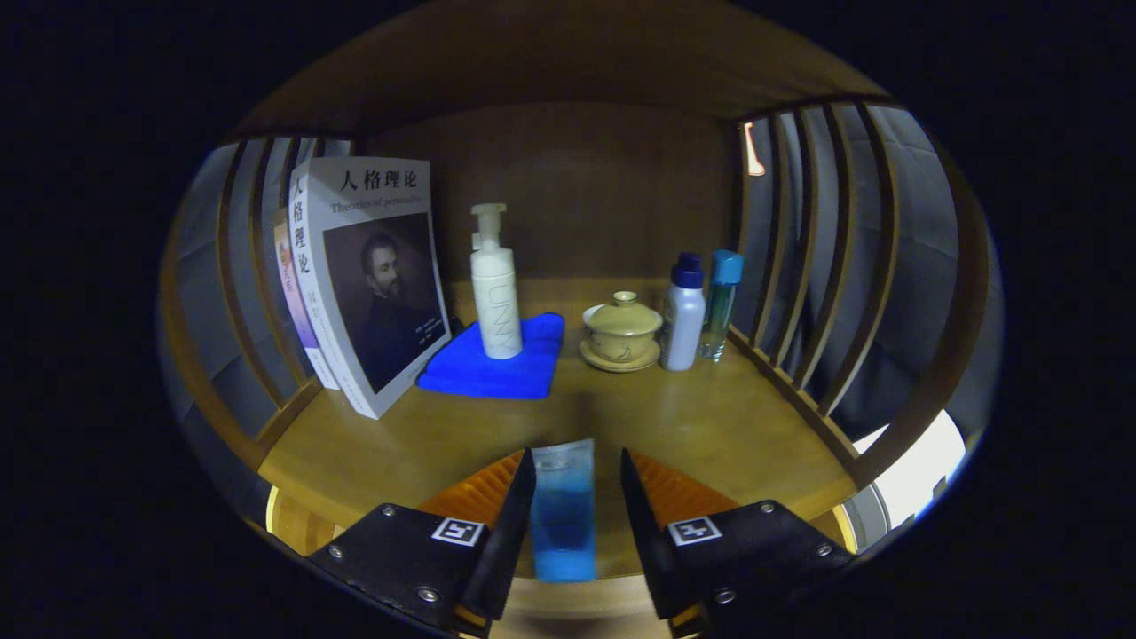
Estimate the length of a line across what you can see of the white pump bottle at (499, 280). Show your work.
Physical size ≈ 4.2 cm
Edge pixels: (472, 283), (515, 279)
Size in pixels = √((515 − 472)² + (283 − 279)²) = 43 px
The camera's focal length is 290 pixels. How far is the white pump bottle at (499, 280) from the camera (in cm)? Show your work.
Distance from the camera = focal length × physical size / size in pixels = 290 × 4.2 / 43 = 28.3 cm
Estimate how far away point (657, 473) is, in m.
0.117
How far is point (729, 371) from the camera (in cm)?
29.4
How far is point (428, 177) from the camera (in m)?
0.249
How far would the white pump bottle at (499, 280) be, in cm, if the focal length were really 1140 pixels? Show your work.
Distance from the camera = focal length × physical size / size in pixels = 1140 × 4.2 / 43 = 111.3 cm
